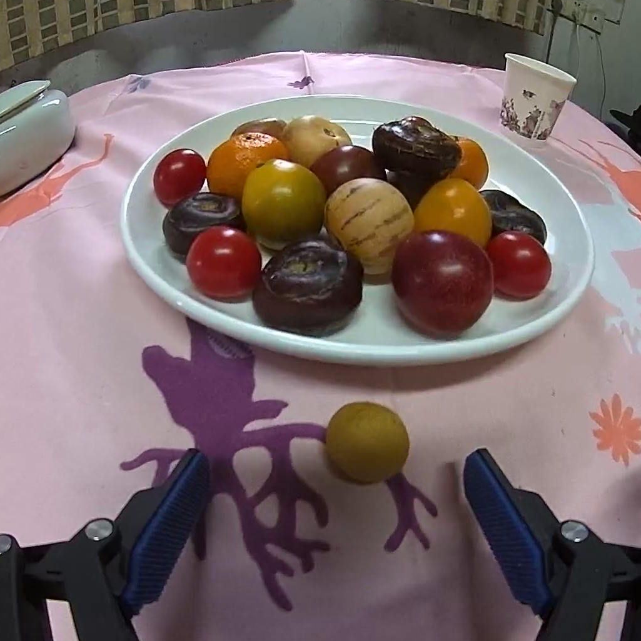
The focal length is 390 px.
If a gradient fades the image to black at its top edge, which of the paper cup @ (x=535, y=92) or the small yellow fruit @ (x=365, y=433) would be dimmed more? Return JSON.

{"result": "the paper cup"}

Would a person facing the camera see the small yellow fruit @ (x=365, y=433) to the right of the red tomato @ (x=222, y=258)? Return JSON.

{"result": "no"}

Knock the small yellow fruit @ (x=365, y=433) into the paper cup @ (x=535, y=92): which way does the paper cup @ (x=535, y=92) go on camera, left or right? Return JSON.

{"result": "right"}

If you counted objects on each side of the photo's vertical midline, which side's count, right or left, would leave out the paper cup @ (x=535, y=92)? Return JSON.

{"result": "left"}

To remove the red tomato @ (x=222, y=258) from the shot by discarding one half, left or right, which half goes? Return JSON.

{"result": "left"}

